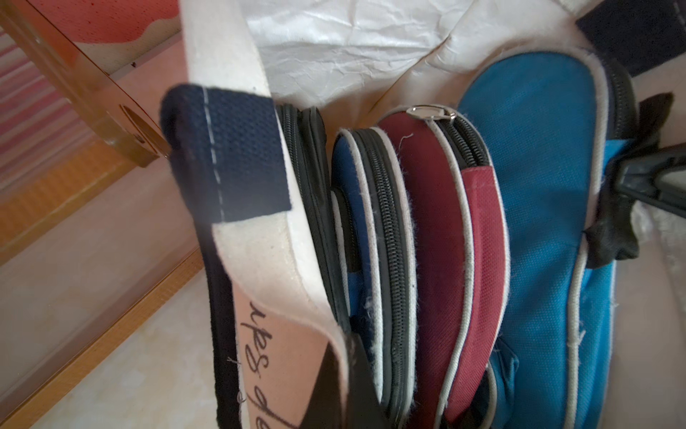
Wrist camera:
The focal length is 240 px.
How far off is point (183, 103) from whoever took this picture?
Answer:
6.1cm
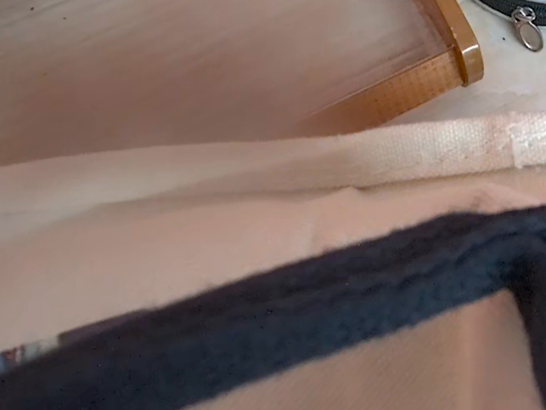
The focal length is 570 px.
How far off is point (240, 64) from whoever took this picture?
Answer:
35.1cm
